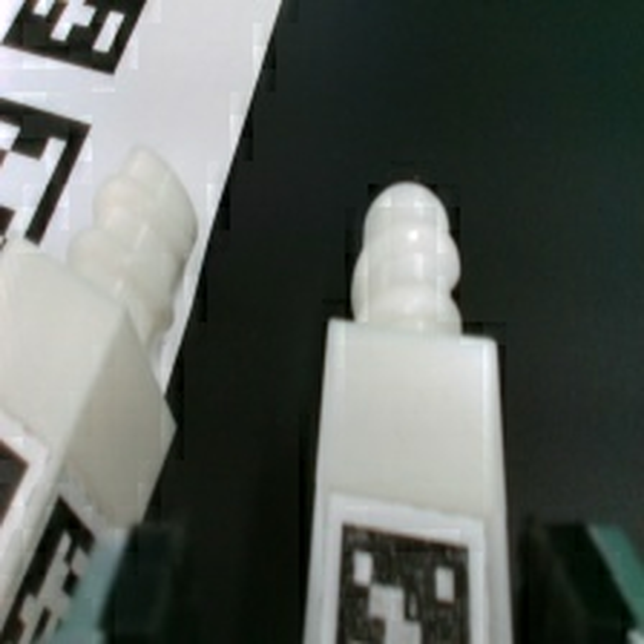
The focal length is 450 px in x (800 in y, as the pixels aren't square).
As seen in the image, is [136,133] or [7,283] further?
[136,133]

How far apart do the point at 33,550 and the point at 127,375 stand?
0.023 metres

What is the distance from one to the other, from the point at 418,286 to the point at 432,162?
0.175 feet

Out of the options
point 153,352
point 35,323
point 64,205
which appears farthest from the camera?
point 64,205

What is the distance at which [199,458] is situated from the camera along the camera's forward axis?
11.0 cm

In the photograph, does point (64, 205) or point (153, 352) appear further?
point (64, 205)

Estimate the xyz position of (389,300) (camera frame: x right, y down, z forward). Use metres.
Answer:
(0.012, -0.002, 0.090)

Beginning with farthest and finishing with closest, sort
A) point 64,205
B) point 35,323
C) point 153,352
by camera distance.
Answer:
point 64,205, point 153,352, point 35,323

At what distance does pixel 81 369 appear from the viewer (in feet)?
0.271

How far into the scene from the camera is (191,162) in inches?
5.53

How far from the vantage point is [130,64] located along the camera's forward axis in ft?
0.513

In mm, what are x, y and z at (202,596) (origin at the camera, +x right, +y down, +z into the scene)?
(-27, 34, 100)

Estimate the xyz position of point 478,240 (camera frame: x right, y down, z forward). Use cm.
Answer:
(4.2, -1.2, 12.7)

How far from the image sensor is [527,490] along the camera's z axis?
0.341 ft

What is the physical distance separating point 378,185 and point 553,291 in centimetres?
5.0

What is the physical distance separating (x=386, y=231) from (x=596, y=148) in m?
0.081

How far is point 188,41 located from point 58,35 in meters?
0.048

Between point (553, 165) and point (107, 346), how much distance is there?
0.399 ft

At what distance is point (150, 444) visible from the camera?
0.101m

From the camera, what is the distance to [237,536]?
103mm

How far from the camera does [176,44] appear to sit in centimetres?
15.9

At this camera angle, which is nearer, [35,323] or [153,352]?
[35,323]

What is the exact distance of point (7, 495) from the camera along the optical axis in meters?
0.076
